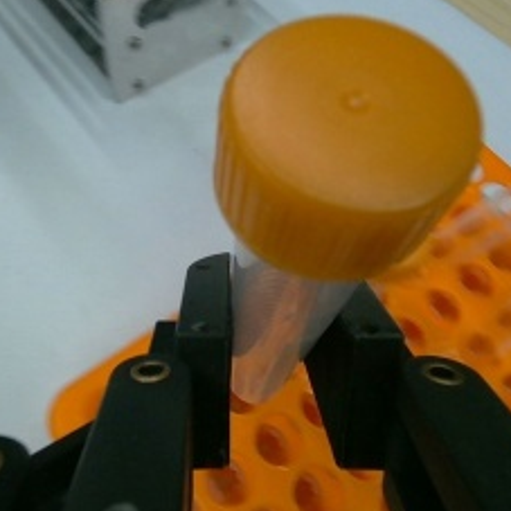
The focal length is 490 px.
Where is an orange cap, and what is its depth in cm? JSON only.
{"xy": [350, 118], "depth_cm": 4.4}
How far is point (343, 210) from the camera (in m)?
0.04
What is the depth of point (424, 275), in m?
0.21
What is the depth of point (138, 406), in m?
0.06
